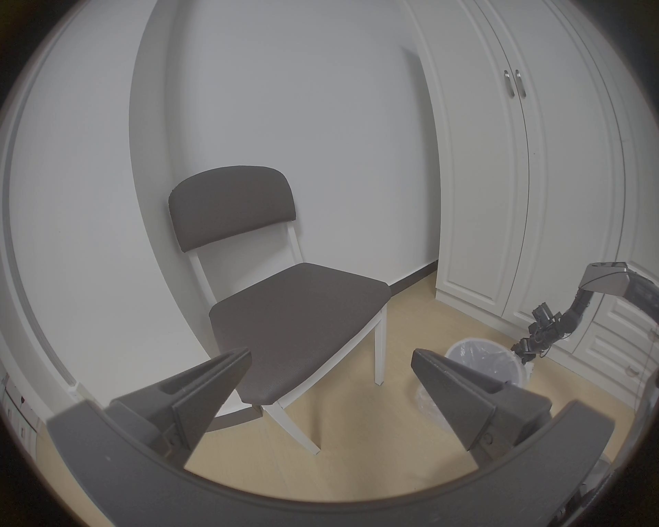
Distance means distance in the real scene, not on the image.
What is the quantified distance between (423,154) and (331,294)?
1.037 meters

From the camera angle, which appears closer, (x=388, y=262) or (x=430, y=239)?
(x=388, y=262)

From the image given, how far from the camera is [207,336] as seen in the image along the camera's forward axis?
406 mm

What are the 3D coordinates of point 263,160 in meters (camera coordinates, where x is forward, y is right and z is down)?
(0.550, -0.230, -0.366)

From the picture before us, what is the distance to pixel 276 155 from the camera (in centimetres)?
56.4

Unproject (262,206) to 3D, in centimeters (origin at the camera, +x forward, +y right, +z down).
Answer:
(51.9, -20.8, -17.8)

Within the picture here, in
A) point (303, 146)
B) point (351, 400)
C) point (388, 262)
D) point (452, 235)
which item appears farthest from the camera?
point (388, 262)

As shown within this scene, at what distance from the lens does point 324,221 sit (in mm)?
733

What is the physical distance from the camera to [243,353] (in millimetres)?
86

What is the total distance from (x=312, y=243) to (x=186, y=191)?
49.2 cm

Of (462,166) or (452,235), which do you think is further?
(452,235)

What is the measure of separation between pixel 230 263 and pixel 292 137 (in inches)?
20.34

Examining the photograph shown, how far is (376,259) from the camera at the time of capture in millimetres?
939

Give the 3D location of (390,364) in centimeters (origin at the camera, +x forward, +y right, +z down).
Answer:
(65.5, 25.5, 41.9)

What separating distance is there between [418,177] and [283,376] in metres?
1.138

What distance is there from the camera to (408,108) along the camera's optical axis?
0.750 metres

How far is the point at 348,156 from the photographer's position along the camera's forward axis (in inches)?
27.21

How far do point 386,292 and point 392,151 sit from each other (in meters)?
0.773

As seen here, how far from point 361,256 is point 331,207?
0.974 ft

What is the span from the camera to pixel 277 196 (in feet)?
1.800

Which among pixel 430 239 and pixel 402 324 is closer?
pixel 402 324

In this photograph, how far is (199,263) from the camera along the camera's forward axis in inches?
17.02

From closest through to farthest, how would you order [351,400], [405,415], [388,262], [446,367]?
[446,367], [405,415], [351,400], [388,262]
